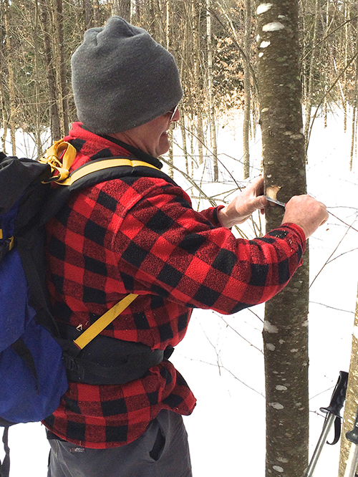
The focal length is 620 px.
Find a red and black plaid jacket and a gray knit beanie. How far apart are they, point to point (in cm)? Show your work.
Red and black plaid jacket: at (161, 278), depth ≈ 126.1 cm
Gray knit beanie: at (122, 78), depth ≈ 135.1 cm
Gap across the image ≈ 43.7 cm
Depth gap = 135.1 − 126.1 = 9.0 cm
Distance = √(gap across the image² + depth gap²) = √(43.7² + 9.0²) = 44.6 cm
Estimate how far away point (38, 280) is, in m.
1.323
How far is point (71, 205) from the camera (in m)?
1.327
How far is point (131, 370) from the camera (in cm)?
142.2
